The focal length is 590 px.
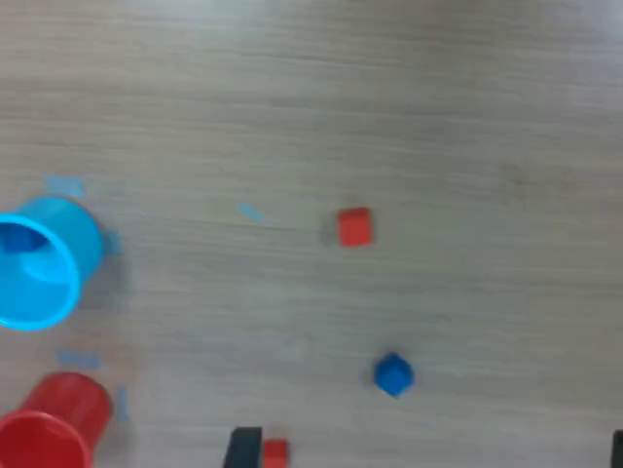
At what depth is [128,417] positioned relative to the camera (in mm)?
607

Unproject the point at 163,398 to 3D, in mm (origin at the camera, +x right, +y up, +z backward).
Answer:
(-147, -161, -595)

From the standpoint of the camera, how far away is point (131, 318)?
1.839 feet

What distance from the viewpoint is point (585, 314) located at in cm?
53.7

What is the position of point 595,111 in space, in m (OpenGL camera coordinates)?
(0.221, 0.096, -0.467)

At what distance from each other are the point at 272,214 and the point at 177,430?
25.9 centimetres

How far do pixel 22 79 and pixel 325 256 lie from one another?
285 mm

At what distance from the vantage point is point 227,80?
47.0 cm

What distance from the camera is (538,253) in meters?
0.516

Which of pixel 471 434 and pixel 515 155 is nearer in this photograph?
pixel 515 155

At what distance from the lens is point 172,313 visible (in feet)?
1.826

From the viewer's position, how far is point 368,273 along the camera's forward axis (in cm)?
53.1

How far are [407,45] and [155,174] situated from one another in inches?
9.04

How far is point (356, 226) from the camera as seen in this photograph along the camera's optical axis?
486 mm

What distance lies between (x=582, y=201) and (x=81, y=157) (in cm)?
41.7

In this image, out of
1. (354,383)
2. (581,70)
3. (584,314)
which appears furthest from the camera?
(354,383)

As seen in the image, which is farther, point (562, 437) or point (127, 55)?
point (562, 437)

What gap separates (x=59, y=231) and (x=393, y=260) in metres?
0.274

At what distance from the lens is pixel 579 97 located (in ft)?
1.519

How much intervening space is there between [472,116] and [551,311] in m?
0.195

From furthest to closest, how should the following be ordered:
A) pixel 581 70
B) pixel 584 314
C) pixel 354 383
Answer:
1. pixel 354 383
2. pixel 584 314
3. pixel 581 70

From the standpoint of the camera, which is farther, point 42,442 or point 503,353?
point 42,442

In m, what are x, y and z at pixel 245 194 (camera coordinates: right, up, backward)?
(-0.055, 0.035, -0.507)
